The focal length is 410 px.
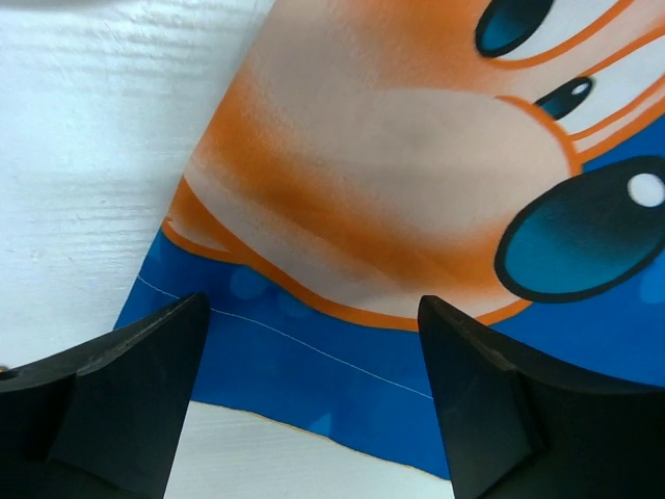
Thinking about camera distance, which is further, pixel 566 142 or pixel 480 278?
pixel 480 278

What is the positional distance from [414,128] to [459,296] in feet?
0.252

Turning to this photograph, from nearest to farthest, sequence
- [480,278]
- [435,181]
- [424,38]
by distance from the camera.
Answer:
1. [424,38]
2. [435,181]
3. [480,278]

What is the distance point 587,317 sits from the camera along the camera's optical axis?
0.197 metres

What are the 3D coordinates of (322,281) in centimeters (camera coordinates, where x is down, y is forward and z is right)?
(1.0, 16.4, -0.2)

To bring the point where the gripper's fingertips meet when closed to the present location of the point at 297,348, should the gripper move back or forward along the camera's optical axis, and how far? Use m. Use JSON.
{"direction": "forward", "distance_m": 0.026}

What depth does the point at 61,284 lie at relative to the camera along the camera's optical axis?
0.148m

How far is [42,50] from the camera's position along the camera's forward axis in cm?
11.7

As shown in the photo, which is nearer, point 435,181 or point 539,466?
point 539,466

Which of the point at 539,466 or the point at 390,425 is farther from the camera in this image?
the point at 390,425

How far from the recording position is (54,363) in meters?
0.083

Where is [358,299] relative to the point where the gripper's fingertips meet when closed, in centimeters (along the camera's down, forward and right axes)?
(0.1, 2.1, 1.8)

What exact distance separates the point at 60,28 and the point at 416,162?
11.8 cm

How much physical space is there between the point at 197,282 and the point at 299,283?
3.9cm

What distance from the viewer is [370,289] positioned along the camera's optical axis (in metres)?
0.169

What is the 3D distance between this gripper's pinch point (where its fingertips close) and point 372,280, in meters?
0.030

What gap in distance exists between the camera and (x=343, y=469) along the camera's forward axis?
217 millimetres

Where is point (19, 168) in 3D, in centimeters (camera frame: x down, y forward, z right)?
(-2.8, 12.9, -10.0)

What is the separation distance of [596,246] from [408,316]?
0.294ft

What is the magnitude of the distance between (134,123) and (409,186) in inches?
3.82

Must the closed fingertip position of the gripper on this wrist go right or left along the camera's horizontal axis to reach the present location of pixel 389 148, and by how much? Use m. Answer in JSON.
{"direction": "right", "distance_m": 0.027}

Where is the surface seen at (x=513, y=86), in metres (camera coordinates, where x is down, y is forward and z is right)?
(-0.060, 0.142, 0.065)

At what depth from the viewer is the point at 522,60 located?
5.45 inches

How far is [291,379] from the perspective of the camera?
18.2 centimetres

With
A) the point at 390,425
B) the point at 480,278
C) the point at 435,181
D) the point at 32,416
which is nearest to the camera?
the point at 32,416

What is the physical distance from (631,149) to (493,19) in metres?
0.081

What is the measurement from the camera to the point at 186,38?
0.122m
